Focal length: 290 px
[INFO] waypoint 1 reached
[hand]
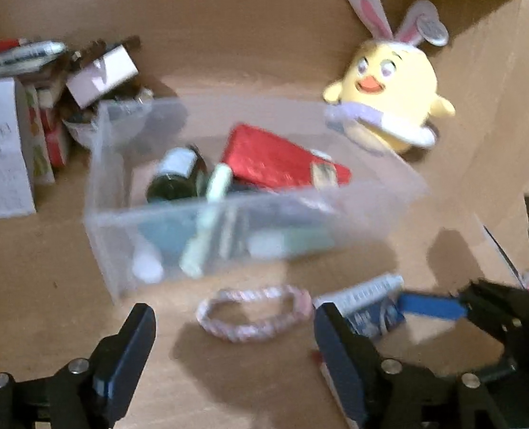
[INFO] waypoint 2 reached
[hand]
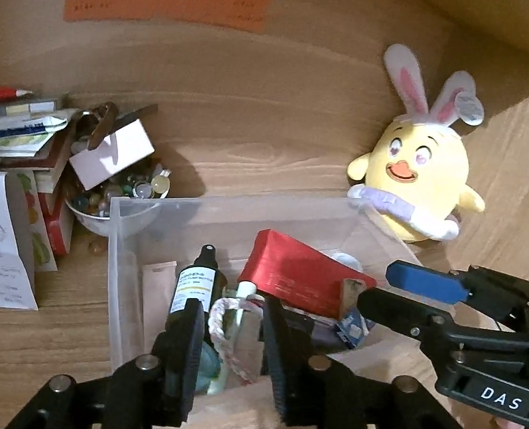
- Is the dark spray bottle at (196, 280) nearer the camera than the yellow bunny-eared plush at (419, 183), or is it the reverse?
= dark spray bottle
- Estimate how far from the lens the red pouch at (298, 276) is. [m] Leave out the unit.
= 0.25
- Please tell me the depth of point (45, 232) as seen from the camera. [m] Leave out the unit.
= 0.20
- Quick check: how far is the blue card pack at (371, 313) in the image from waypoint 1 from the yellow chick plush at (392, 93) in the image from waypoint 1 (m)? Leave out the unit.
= 0.29
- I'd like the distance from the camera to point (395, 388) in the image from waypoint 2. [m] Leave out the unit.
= 0.06
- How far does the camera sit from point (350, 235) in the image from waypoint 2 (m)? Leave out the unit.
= 0.33
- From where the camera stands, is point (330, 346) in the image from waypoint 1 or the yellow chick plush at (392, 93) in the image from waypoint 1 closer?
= point (330, 346) in the image from waypoint 1
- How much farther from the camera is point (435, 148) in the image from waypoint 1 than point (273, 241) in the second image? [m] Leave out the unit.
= 0.16
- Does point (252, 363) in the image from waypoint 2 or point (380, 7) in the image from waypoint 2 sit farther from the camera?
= point (380, 7) in the image from waypoint 2
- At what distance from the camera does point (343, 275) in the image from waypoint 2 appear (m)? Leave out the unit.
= 0.27
